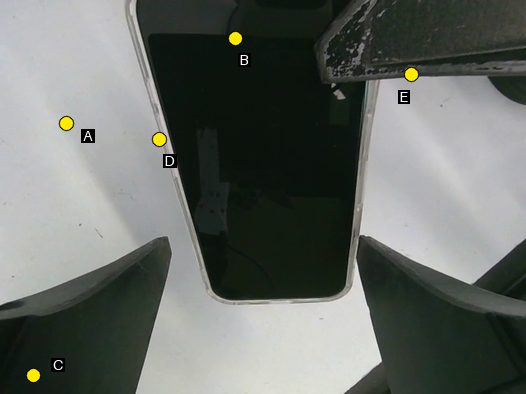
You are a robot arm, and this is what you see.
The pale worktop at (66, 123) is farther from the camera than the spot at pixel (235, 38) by 0.185 meters.
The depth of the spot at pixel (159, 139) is 0.291 meters.
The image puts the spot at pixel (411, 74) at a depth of 0.095 meters.
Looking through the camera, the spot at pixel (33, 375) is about 0.065 meters away.
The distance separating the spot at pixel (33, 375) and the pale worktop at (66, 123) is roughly 0.272 meters.
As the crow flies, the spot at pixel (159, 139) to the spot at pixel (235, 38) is 0.214 meters.
